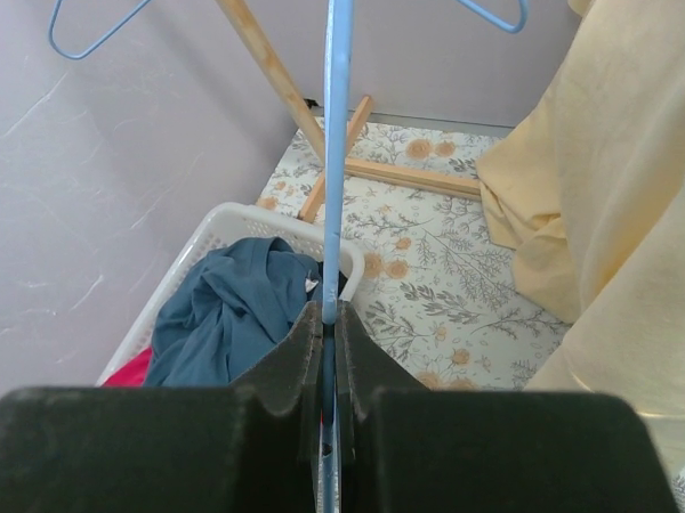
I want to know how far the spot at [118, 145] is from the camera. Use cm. 57.1 centimeters
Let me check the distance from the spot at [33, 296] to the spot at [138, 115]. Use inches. 10.4 inches
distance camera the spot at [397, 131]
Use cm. 71.6 centimeters
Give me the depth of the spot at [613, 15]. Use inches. 6.6 inches
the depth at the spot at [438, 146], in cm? 67.4 centimeters
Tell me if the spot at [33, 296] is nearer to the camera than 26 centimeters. no
